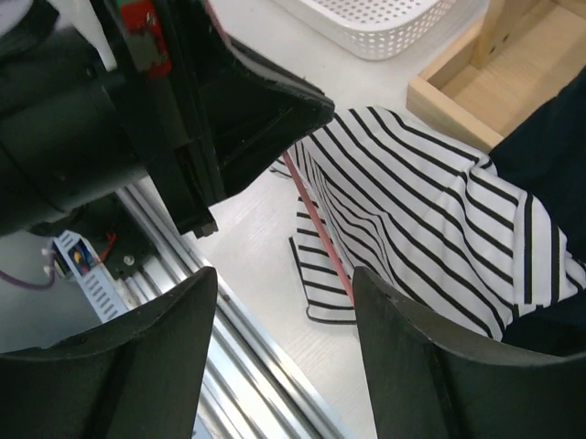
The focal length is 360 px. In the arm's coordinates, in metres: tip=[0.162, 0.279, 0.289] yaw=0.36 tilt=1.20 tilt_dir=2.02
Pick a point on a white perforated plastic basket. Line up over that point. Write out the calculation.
White perforated plastic basket: pixel (375, 29)
Going straight down, the gripper lands at: (343, 315)
Offset right in the picture ≈ 0.059 m
Offset up in the picture ≈ 0.304 m
Picture right, in the arm's axes = (cos(yaw), sin(yaw)) = (cos(0.36), sin(0.36)) = (0.936, 0.352)
Picture up, in the arm's axes = (-sin(yaw), cos(yaw)) = (-0.352, 0.936)
Move = offset right × picture right + offset up × picture up = 0.059 × (0.936, 0.352) + 0.304 × (-0.352, 0.936) = (-0.052, 0.305) m
Target = tip + move = (0.162, 0.279) + (-0.052, 0.305) = (0.110, 0.584) m
Length of the move = √((-0.052)² + 0.305²) = 0.309 m
Lined up to begin with (within 0.02 m)? 0.309 ≥ 0.02, so no
